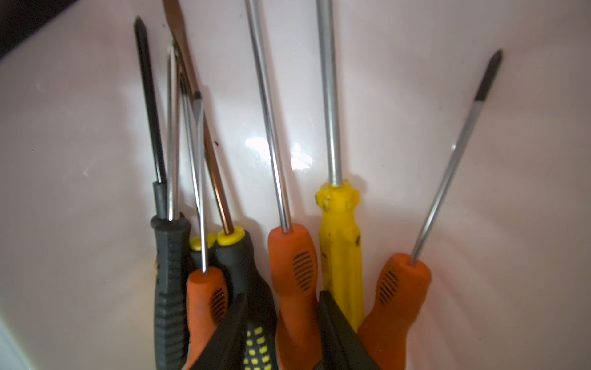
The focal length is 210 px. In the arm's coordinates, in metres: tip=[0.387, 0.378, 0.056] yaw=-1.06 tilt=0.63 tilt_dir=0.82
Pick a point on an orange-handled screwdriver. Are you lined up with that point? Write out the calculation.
Orange-handled screwdriver: pixel (294, 256)
Where the gripper would land if lowered straight down: (289, 302)
Error right in the picture ~ 0.002 m
Error up in the picture ~ 0.020 m
Picture right, in the arm's axes = (cos(yaw), sin(yaw)) = (cos(-1.06), sin(-1.06)) = (0.489, -0.872)
Picture up, in the arm's axes = (-sin(yaw), cos(yaw)) = (0.872, 0.489)
Move = error right * picture right + error up * picture up = 0.002 * (0.489, -0.872) + 0.020 * (0.872, 0.489) = (0.018, 0.008) m
New position = tip + move = (0.387, 0.378) + (0.018, 0.008) = (0.405, 0.386) m
Length of the move = sqrt(0.018**2 + 0.008**2) = 0.01970 m
Lined up (within 0.02 m)? 0.01970 < 0.02, so yes
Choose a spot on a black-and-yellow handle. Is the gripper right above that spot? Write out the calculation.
Black-and-yellow handle: pixel (243, 256)
Where the gripper would land if lowered straight down: (289, 302)
Error right in the picture ~ -0.023 m
Error up in the picture ~ 0.019 m
Picture right, in the arm's axes = (cos(yaw), sin(yaw)) = (cos(-1.06), sin(-1.06)) = (0.489, -0.872)
Picture up, in the arm's axes = (-sin(yaw), cos(yaw)) = (0.872, 0.489)
Move = error right * picture right + error up * picture up = -0.023 * (0.489, -0.872) + 0.019 * (0.872, 0.489) = (0.005, 0.029) m
New position = tip + move = (0.387, 0.378) + (0.005, 0.029) = (0.392, 0.407) m
Length of the move = sqrt(0.005**2 + 0.029**2) = 0.029 m
Lined up (within 0.02 m)? 0.029 >= 0.02, so no
